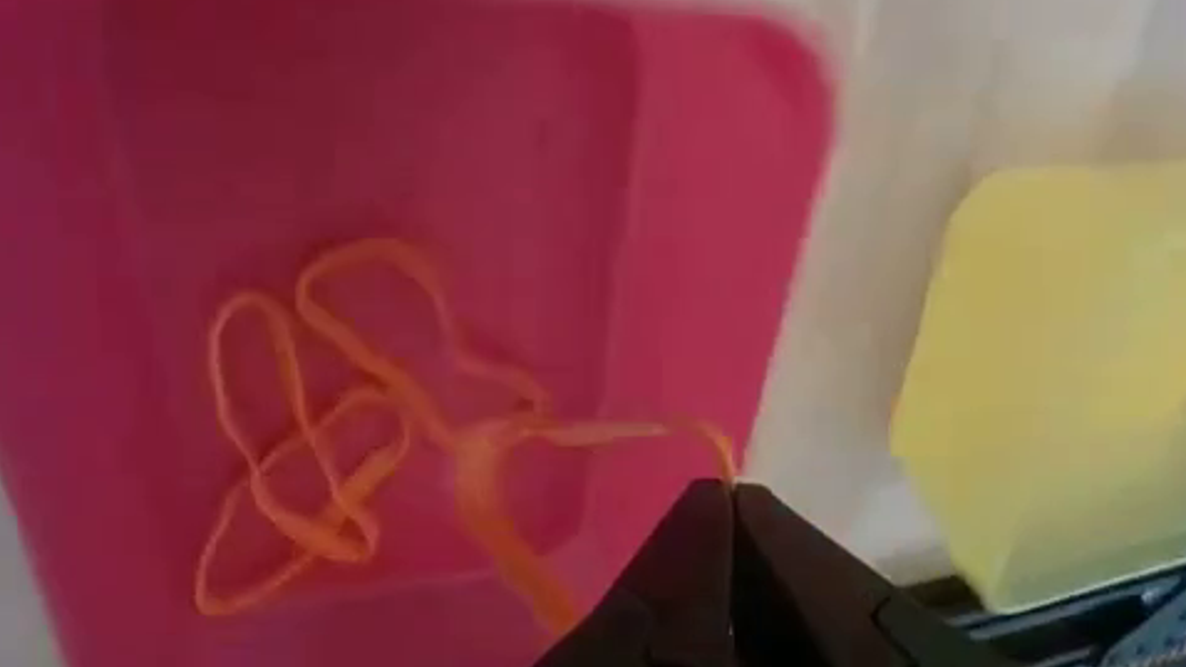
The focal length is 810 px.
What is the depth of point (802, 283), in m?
0.24
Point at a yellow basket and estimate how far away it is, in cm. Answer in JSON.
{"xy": [1174, 388], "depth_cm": 32.7}
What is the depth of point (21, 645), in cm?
20.7
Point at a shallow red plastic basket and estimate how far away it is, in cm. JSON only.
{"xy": [169, 115], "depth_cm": 15.5}
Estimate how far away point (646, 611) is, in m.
0.07
